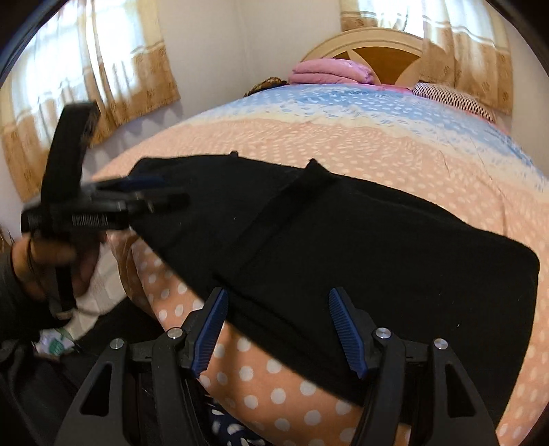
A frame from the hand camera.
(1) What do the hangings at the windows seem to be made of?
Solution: They seem to be made of fabric.
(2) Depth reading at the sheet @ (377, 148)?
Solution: 271 millimetres.
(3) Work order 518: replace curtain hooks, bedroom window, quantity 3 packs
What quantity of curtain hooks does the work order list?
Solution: The work order lists 3 packs.
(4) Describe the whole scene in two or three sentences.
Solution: A dark garment is spread out on a bed with a patterned cover, in a room with curtained windows. Black gripper fingers reach in from the bottom edge, and a hand on the left holds another black gripping device. Folded pink fabric lies near the headboard.
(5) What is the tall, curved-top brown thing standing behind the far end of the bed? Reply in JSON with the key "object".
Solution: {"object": "headboard"}
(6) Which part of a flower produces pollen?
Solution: The anther, at the tip of the stamen, produces pollen.
